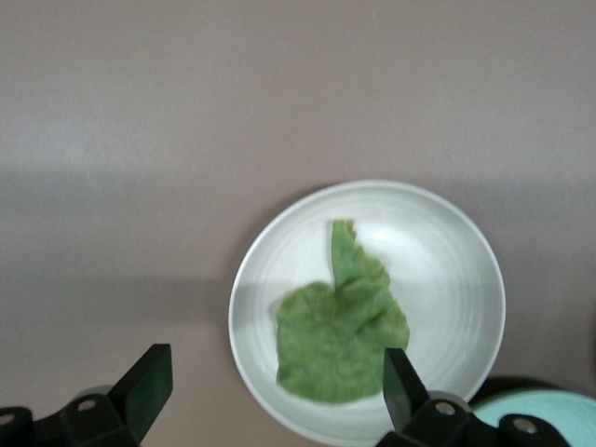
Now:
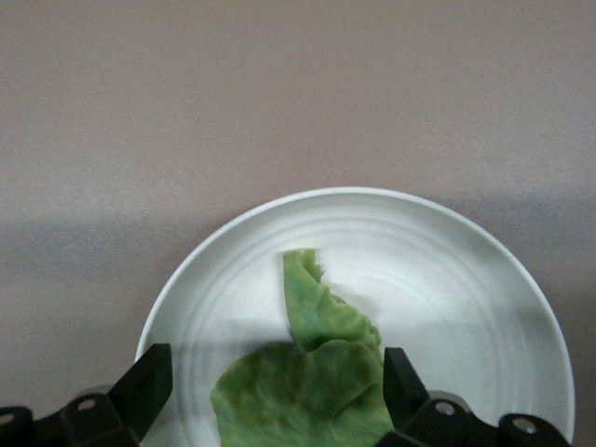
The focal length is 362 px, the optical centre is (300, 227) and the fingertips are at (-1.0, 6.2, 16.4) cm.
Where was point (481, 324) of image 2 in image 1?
[455, 277]
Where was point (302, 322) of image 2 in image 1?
[341, 267]
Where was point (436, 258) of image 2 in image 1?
[431, 232]
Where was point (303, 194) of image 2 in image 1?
[349, 184]
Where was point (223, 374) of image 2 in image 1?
[285, 299]
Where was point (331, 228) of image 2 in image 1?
[364, 207]
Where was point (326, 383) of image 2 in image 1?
[354, 307]
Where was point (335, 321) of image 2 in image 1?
[364, 268]
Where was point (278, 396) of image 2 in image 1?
[322, 314]
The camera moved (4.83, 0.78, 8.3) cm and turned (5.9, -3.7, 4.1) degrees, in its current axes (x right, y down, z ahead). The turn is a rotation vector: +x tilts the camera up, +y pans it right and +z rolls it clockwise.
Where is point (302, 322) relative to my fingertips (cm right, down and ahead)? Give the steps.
In image 1: (341, 267)
Lens distortion: small
With the camera's turn undone = (341, 267) rotated by (-5.9, 3.7, -4.1) degrees = (370, 302)
Parallax in x = 370 - 302 = 68 px
Pixels from centre = 370 - 300 = 70 px
Depth = (focal length × move right - pixels from centre × move ahead) / parallax = (362 × 4.83 - 70 × 8.3) / 68 = (1748.46 - 581) / 68 = 1167.46 / 68 = 17.2 cm
Right of the camera = (x - centre x) × depth / focal length = (302 - 300) × 17.2 / 362 = 0.1 cm
Down from the camera = (y - centre y) × depth / focal length = (322 - 227) × 17.2 / 362 = 4.5 cm
From the fingertips = (right, down, depth) - fingertips = (0.1, 4.5, 17.2) - (-1.0, 6.2, 16.4) = (1.1, -1.7, 0.8) cm
If I closed now, would that point be between the fingertips? maybe
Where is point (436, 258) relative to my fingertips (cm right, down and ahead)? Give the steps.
In image 1: (431, 232)
Lens distortion: small
With the camera's turn undone = (431, 232) rotated by (-5.9, 3.7, -4.1) degrees = (460, 260)
Parallax in x = 460 - 436 = 24 px
Pixels from centre = 460 - 300 = 160 px
Depth = (focal length × move right - pixels from centre × move ahead) / parallax = (362 × 4.83 - 160 × 8.3) / 24 = (1748.46 - 1328) / 24 = 420.46 / 24 = 17.5 cm
Right of the camera = (x - centre x) × depth / focal length = (436 - 300) × 17.5 / 362 = 6.6 cm
Down from the camera = (y - centre y) × depth / focal length = (258 - 227) × 17.5 / 362 = 1.5 cm
From the fingertips = (right, down, depth) - fingertips = (6.6, 1.5, 17.5) - (-1.0, 6.2, 16.4) = (7.6, -4.7, 1.1) cm
If I closed now, would that point be between the fingertips? no
